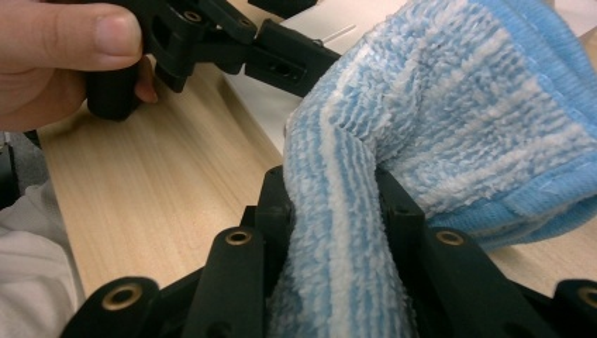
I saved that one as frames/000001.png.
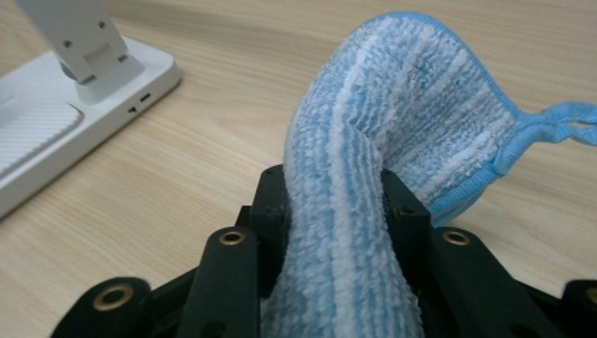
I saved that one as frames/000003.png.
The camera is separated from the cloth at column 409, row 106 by 0.095 meters.
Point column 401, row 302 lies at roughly 0.063 meters from the camera.
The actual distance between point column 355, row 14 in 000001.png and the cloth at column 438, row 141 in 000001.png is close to 0.121 meters.
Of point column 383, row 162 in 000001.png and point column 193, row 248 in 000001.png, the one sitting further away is point column 193, row 248 in 000001.png.
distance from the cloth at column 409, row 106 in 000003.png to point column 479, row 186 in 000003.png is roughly 0.036 meters
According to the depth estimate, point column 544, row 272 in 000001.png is 0.108 meters from the camera.
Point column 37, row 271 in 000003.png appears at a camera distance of 0.155 meters.
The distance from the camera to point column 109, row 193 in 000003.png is 0.180 meters.
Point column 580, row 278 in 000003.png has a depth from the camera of 0.134 meters.
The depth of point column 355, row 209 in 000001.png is 0.073 meters.
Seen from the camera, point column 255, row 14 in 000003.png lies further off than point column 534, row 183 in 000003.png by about 0.127 meters.
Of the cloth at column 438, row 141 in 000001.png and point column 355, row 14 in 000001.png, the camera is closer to the cloth at column 438, row 141 in 000001.png.
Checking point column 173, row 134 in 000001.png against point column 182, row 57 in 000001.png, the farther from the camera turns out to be point column 173, row 134 in 000001.png.
